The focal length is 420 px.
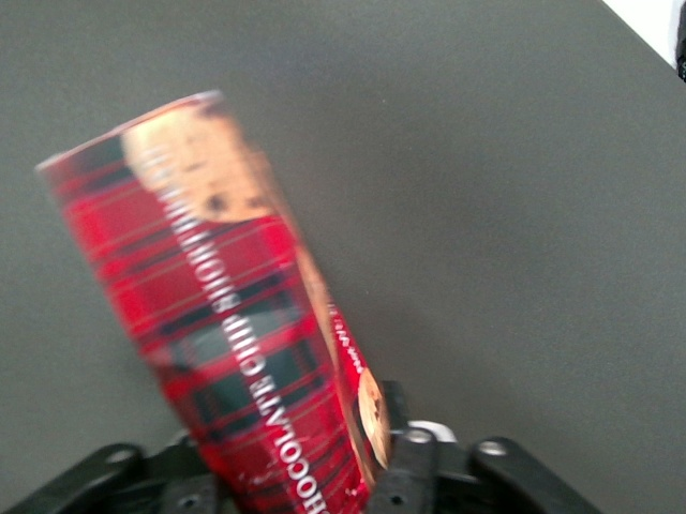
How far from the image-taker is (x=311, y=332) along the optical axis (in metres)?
0.10

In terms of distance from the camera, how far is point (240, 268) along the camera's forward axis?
93 millimetres

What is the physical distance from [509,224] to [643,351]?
3.31 inches

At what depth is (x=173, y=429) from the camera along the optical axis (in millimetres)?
153

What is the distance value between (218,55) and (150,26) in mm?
26

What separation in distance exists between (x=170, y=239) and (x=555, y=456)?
0.18 metres

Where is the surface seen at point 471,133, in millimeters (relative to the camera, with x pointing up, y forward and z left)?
(54, 172, -52)

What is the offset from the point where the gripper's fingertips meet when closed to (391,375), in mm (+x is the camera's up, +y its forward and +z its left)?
(8, 1, -30)

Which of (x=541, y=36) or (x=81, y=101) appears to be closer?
(x=81, y=101)

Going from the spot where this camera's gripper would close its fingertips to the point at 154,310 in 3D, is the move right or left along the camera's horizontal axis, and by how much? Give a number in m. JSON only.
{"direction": "left", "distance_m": 0.029}

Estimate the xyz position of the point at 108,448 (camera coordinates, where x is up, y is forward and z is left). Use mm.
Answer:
(-48, 107, 61)

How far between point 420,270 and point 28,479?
0.16 metres

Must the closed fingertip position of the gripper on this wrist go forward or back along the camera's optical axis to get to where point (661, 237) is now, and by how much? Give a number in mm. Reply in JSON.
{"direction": "forward", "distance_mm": 20}

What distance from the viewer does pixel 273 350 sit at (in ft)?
0.31

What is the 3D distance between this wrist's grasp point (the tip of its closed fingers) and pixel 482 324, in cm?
7.4

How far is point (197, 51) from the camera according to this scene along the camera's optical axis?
15.8 cm

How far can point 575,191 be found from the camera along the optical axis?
7.03 inches

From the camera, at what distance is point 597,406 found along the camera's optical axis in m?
0.18

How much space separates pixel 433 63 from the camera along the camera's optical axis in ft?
0.56

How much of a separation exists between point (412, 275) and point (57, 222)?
0.432ft

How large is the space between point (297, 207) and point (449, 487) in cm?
10.7

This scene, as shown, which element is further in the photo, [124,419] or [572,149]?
[572,149]

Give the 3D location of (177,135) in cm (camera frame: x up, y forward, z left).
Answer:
(2.7, 8.8, 3.6)

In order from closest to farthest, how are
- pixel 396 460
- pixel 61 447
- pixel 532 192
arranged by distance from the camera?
pixel 396 460
pixel 61 447
pixel 532 192

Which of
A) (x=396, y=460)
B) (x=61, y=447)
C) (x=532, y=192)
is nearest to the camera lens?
(x=396, y=460)

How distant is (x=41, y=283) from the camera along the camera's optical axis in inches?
5.71
